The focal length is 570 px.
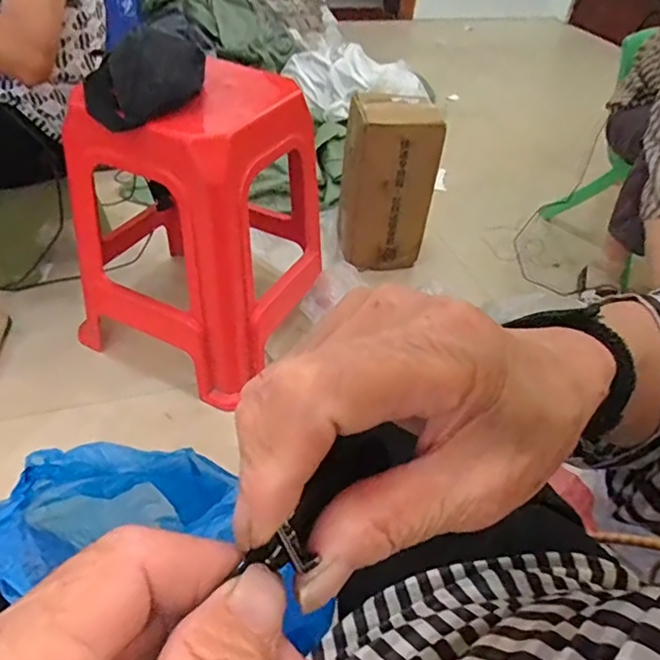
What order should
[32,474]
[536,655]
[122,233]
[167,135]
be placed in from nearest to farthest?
[536,655], [32,474], [167,135], [122,233]

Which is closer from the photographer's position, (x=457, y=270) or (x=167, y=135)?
(x=167, y=135)

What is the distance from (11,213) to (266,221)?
1.737 ft

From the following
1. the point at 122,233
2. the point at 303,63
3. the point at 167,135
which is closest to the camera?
the point at 167,135

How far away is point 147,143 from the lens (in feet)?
2.695

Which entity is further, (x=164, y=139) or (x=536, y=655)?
(x=164, y=139)

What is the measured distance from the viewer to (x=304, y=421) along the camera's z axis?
0.392 ft

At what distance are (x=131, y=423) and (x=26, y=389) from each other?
21.6cm

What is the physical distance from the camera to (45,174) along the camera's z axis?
1115 mm

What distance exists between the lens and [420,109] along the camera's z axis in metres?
1.194

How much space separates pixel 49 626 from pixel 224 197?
798 millimetres

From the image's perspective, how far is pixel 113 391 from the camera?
1.081m

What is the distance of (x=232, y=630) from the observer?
11.5 centimetres

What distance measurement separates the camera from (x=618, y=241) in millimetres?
1167

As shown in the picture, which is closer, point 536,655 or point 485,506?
point 485,506

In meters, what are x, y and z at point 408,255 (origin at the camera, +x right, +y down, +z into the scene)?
(0.191, -0.183, 1.385)

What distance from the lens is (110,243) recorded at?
47.42 inches

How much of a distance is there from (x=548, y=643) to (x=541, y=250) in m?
1.342

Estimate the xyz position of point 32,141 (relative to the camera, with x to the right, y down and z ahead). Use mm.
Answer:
(-569, -360, 1079)

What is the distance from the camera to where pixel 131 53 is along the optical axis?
79.7 centimetres

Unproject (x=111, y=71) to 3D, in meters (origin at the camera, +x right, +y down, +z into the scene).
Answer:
(-0.310, -0.367, 0.802)

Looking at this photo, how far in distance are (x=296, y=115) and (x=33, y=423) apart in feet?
2.343

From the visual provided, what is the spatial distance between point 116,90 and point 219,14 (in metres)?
1.484
